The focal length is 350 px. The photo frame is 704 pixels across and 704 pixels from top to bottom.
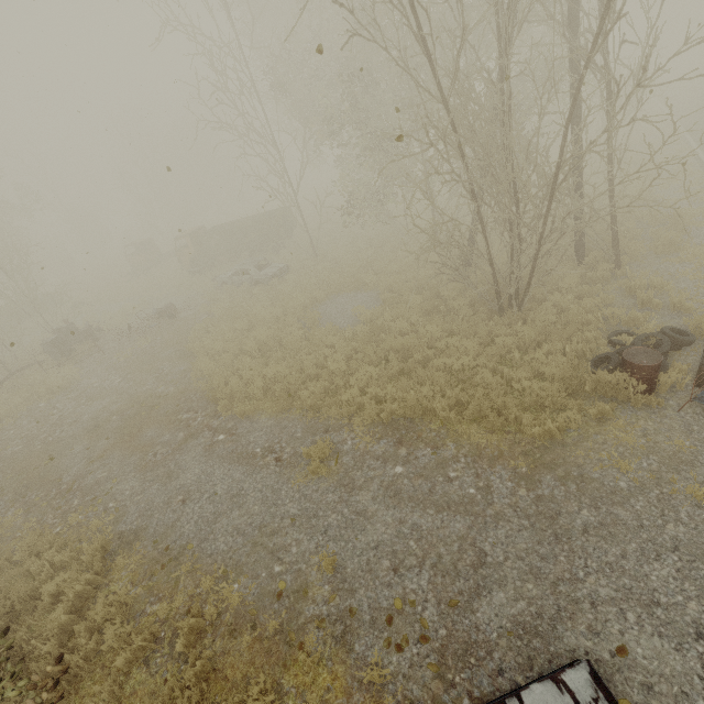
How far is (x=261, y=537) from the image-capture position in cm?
661

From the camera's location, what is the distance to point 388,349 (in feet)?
33.8

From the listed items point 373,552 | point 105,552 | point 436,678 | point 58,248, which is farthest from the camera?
point 58,248

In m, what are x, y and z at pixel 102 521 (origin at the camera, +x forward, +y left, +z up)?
(7.97, 5.64, -3.85)

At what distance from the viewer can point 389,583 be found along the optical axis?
5391mm

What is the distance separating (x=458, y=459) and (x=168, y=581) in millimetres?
5795

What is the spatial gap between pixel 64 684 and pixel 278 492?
13.2 ft

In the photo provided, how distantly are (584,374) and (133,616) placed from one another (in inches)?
374

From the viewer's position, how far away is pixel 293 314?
1444 cm

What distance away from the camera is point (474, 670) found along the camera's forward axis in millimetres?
4336

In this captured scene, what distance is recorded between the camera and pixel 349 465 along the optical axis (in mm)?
7477

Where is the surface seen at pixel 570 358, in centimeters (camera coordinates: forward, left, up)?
(788, -489, -14)

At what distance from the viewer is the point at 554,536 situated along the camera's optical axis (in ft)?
17.3

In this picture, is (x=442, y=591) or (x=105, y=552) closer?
(x=442, y=591)

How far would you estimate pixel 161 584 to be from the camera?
6.35 metres

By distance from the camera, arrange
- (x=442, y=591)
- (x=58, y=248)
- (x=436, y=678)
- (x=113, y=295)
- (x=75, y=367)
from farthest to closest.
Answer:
(x=58, y=248), (x=113, y=295), (x=75, y=367), (x=442, y=591), (x=436, y=678)

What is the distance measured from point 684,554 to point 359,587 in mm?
4429

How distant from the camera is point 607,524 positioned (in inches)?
202

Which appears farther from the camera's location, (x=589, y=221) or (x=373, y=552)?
(x=589, y=221)

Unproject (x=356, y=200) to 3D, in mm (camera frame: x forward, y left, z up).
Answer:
(17016, -239, 7311)

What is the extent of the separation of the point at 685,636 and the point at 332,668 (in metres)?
4.22

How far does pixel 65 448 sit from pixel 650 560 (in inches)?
562

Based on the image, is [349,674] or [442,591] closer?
[349,674]
